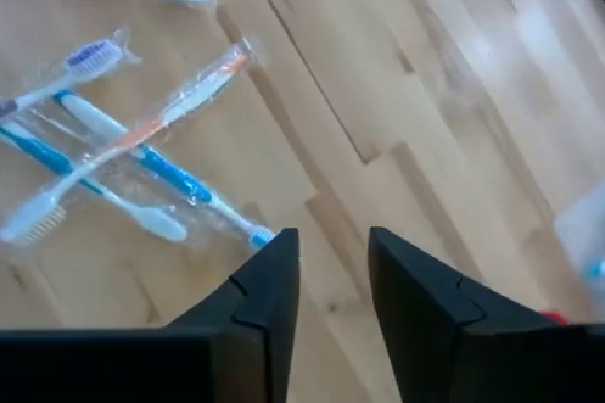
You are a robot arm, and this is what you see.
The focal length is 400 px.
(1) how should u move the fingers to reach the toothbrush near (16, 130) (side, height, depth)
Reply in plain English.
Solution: 0.178 m left, 0.003 m up and 0.127 m forward to reach the toothbrush near (16, 130).
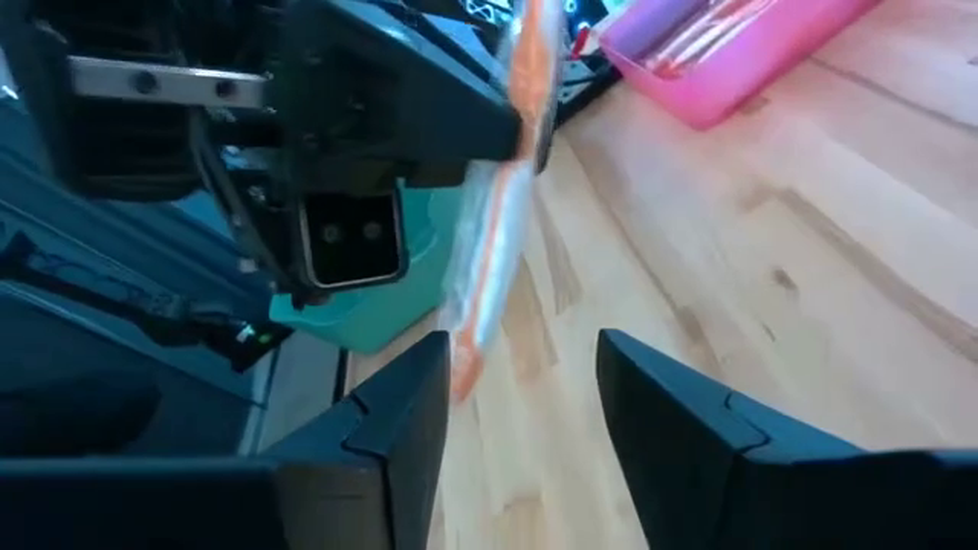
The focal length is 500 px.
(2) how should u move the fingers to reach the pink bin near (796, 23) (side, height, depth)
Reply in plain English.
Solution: 0.247 m right, 0.104 m up and 0.360 m forward to reach the pink bin.
